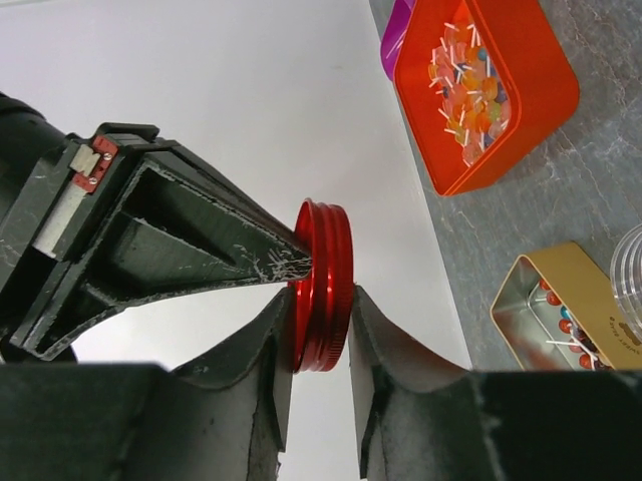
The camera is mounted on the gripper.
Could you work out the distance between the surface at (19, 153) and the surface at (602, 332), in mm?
370 millimetres

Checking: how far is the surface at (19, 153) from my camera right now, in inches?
5.7 inches

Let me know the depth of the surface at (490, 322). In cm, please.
54.4 centimetres

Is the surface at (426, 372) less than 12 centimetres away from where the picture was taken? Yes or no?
yes

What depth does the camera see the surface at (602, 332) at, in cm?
29.4 centimetres

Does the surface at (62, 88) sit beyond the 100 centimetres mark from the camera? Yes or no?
no

